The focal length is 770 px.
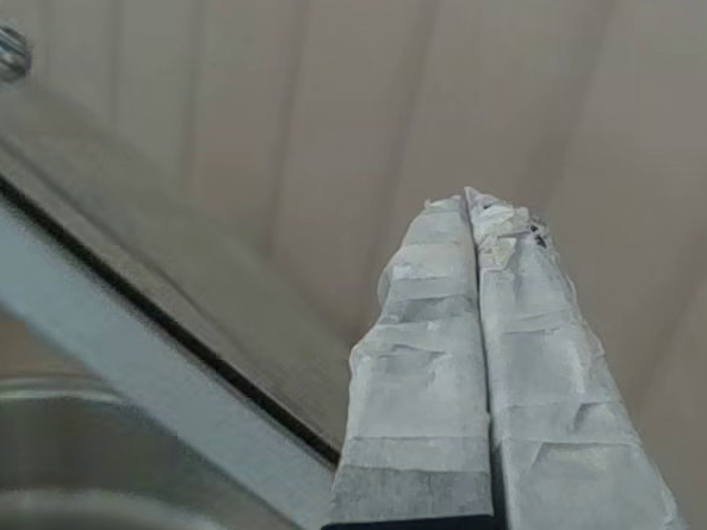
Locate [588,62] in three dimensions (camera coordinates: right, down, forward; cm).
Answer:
(9.2, -8.0, 29.3)

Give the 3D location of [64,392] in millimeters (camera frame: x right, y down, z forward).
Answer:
(-154, 68, 420)

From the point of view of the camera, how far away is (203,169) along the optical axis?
0.481 meters

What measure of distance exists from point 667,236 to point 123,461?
0.313 m

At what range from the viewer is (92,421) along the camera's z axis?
42.7 centimetres

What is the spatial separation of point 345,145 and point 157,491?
22.0 cm

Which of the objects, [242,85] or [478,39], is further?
[242,85]

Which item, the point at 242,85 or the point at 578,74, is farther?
the point at 242,85

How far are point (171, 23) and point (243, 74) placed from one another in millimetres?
64

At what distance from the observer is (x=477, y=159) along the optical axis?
34.3cm

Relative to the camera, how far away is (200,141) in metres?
0.473

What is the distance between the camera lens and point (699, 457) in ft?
1.028

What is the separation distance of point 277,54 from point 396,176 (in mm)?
95

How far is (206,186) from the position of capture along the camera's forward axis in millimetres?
482

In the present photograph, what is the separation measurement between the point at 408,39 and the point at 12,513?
1.069ft

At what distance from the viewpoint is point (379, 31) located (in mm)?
356

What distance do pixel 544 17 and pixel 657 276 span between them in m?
0.114

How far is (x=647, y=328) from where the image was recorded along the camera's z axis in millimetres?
311

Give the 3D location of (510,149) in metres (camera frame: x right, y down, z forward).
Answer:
(0.069, -0.051, 0.329)

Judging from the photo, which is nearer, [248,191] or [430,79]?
[430,79]

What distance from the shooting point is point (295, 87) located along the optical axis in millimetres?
405
